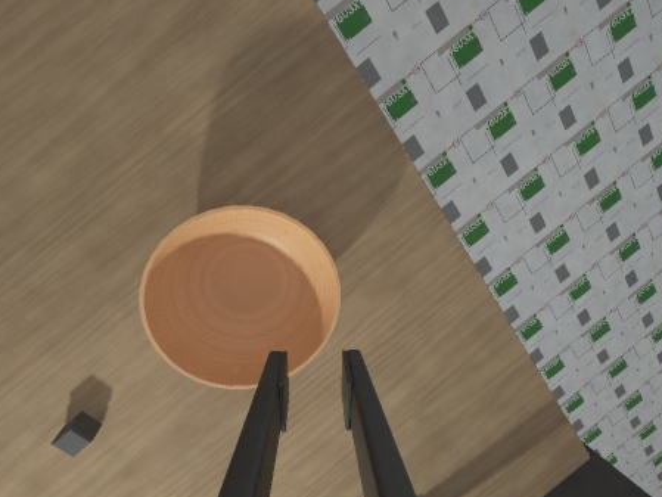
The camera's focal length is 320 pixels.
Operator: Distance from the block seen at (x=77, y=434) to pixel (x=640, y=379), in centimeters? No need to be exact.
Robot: 219
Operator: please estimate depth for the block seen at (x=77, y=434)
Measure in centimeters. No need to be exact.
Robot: 27
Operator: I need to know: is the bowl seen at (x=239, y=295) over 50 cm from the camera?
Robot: No.
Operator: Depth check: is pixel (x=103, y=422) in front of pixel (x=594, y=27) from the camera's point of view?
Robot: Yes.
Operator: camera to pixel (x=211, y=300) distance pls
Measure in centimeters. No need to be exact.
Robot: 29
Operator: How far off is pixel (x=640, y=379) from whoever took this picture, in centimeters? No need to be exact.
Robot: 156
